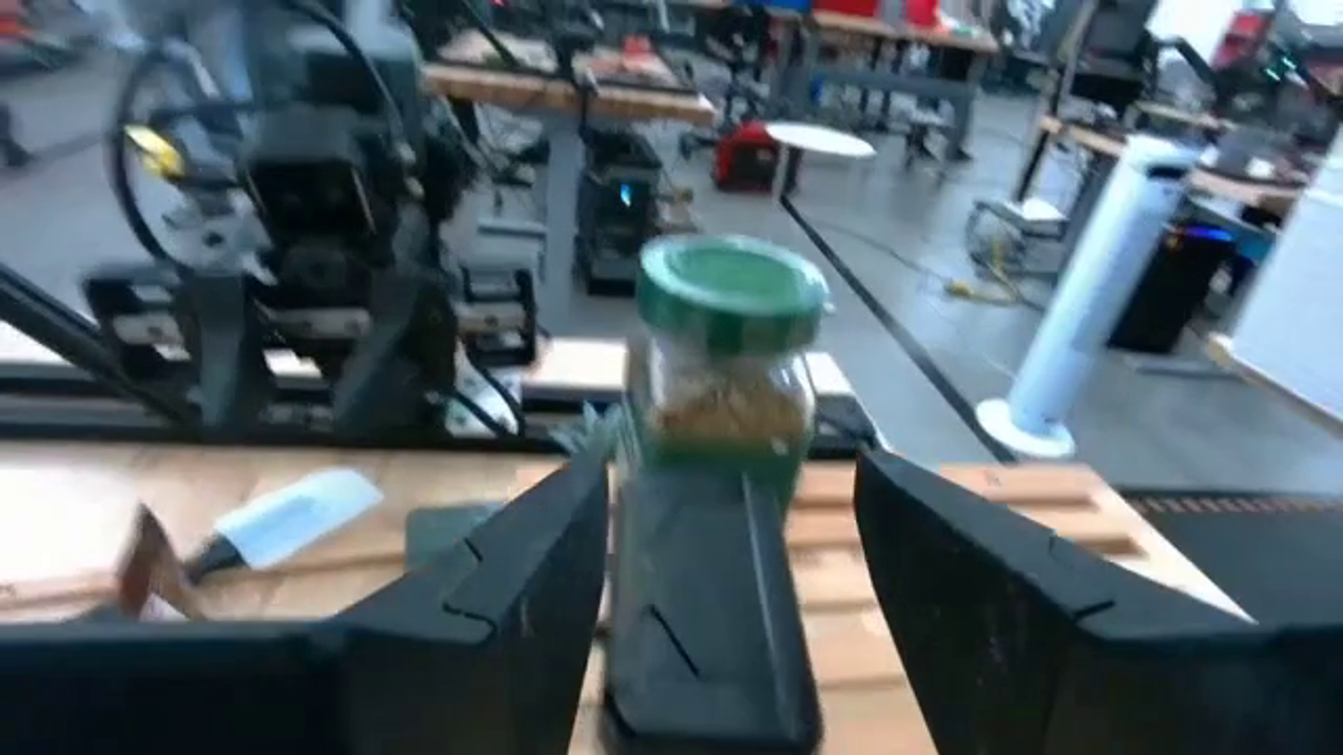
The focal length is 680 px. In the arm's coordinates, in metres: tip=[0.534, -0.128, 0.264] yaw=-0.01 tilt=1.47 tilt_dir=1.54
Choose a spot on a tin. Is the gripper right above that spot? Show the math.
Tin: at (704, 609)
Spot straight below the gripper: (721, 552)
Gap right in the picture ≈ -0.004 m
Gap up in the picture ≈ -0.014 m
Picture right, in the arm's axes = (cos(yaw), sin(yaw)) = (cos(-0.01), sin(-0.01)) = (1.000, -0.010)
Picture up, in the arm's axes = (-sin(yaw), cos(yaw)) = (0.010, 1.000)
Move = gap right × picture right + gap up × picture up = -0.004 × (1.000, -0.010) + (-0.014) × (0.010, 1.000) = (-0.004, -0.014) m
New position = tip + move = (0.534, -0.128) + (-0.004, -0.014) = (0.530, -0.142) m
Length of the move = √((-0.004)² + (-0.014)²) = 0.015 m
Lined up (within 0.02 m)? 0.015 < 0.02, so yes
